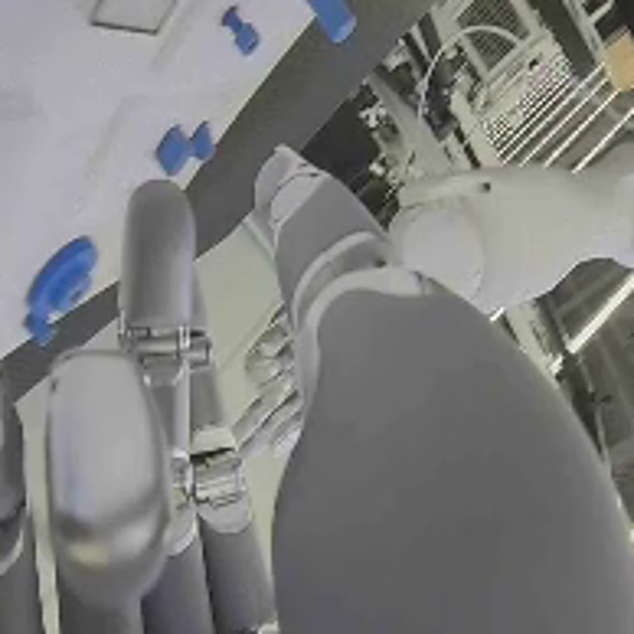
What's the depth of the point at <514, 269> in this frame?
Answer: 0.394 m
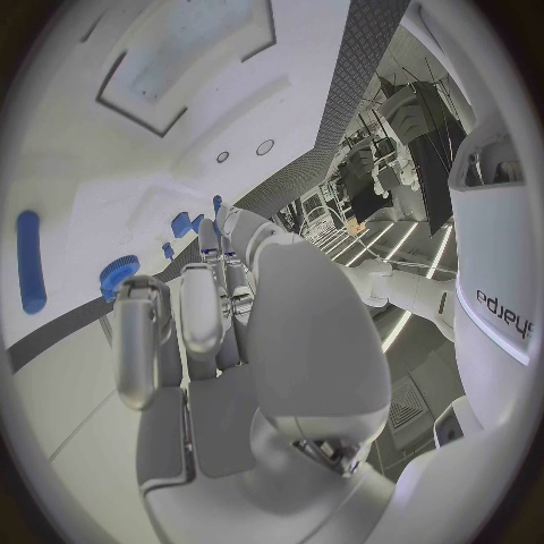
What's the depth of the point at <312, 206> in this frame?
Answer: 2.592 m
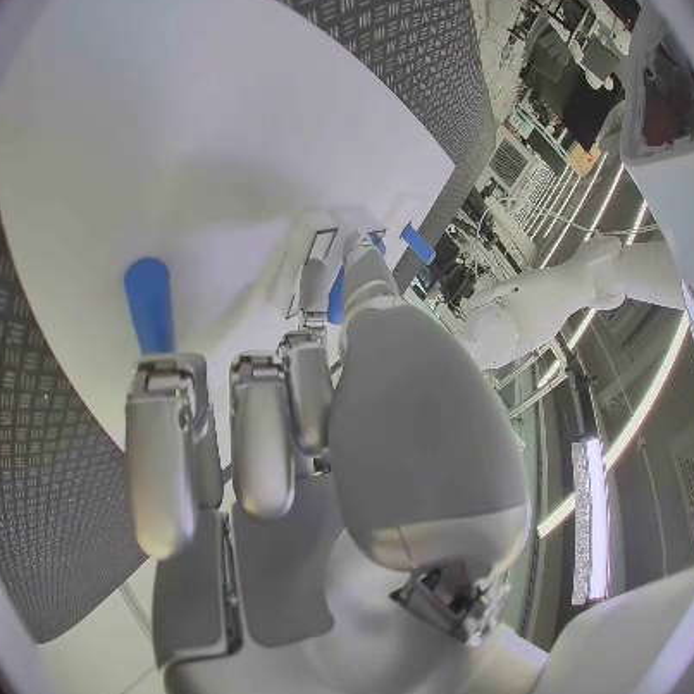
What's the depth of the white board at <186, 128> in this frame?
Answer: 0.047 m
